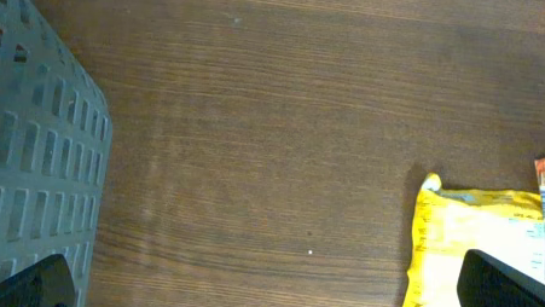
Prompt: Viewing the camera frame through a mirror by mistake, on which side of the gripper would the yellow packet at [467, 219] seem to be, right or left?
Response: left

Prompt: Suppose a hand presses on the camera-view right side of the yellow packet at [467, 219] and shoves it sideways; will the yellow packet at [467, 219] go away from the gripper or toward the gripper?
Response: toward the gripper

